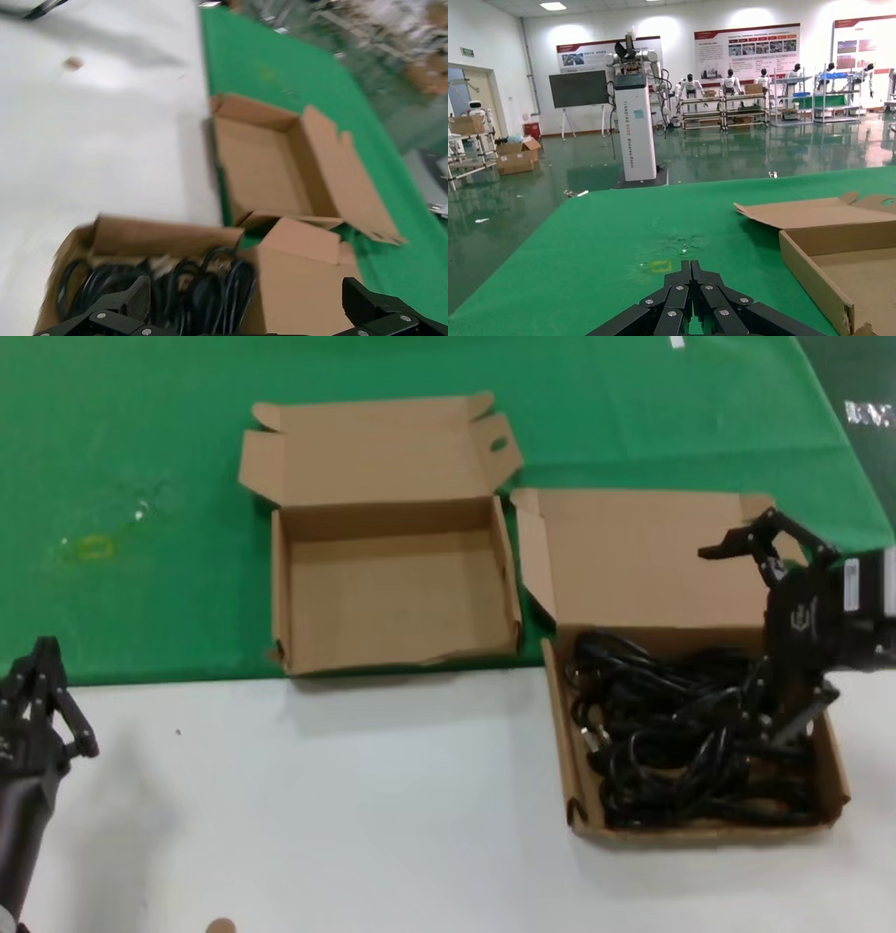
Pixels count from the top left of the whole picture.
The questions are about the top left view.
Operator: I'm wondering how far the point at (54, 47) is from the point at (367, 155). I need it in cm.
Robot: approx 73.8 cm
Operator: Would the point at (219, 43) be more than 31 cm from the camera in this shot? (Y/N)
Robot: Y
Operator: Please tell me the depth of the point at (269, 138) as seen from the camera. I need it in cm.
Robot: I'd say 57.4 cm.
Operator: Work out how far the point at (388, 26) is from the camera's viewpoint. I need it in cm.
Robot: The point at (388, 26) sits about 426.0 cm away.
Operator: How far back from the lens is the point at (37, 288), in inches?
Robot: About 10.9 in from the camera.
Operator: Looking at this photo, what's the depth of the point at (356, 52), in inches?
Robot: Estimated at 162.7 in.
